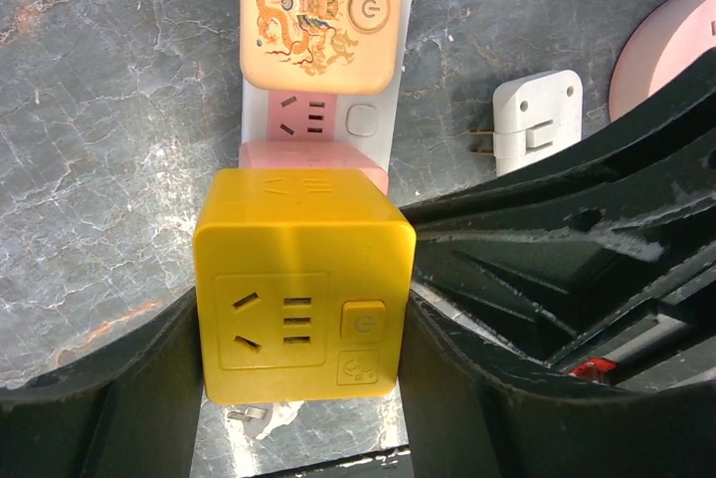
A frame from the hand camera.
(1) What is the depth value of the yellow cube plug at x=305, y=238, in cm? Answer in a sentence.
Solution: The yellow cube plug at x=305, y=238 is at a depth of 11.1 cm.
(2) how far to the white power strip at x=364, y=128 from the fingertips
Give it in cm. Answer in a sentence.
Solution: Measured at the fingertips, my distance to the white power strip at x=364, y=128 is 10.8 cm.
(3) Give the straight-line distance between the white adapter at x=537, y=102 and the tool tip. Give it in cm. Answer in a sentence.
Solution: The white adapter at x=537, y=102 sits 18.1 cm from the gripper's fingertips.
